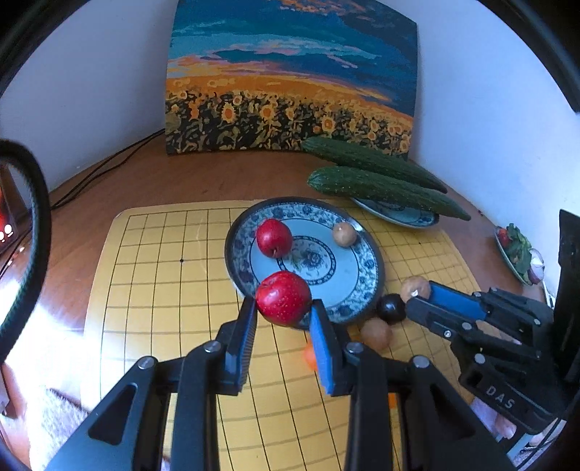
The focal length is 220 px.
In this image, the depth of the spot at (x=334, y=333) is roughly 3.5 in.
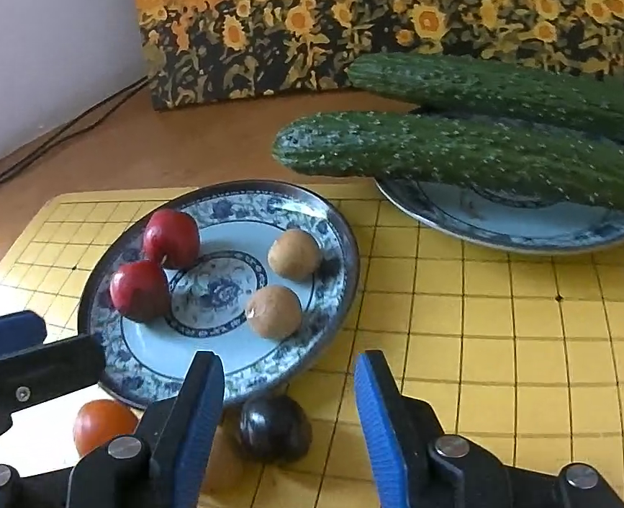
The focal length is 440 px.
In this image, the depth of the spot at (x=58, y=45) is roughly 16.5 in.
